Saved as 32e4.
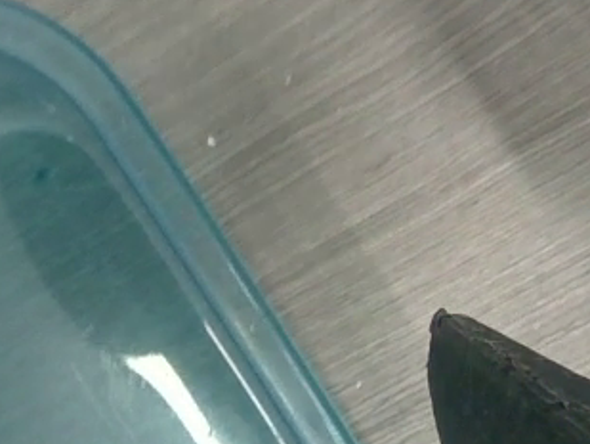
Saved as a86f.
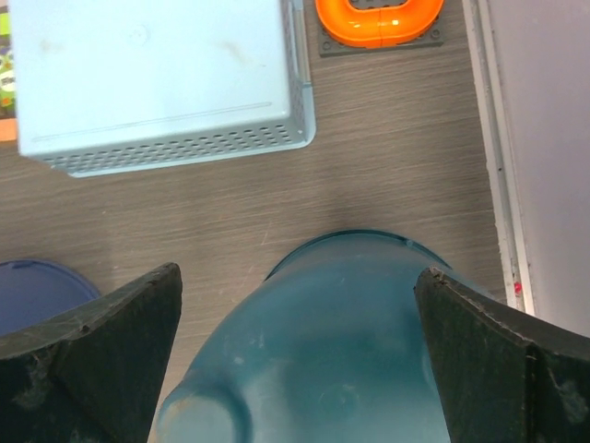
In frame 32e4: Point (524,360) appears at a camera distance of 5in.
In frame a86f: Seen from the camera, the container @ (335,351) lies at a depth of 6in.
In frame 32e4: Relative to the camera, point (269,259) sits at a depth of 12in.
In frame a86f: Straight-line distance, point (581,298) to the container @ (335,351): 11in.
